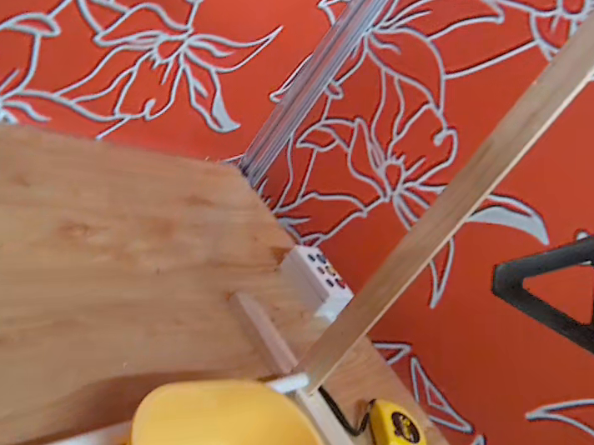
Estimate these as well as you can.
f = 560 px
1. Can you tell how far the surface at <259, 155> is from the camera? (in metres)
0.945
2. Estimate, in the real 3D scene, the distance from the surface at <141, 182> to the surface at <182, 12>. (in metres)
0.203
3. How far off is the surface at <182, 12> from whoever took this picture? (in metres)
0.667
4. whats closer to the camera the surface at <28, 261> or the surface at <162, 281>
surface at <28, 261>
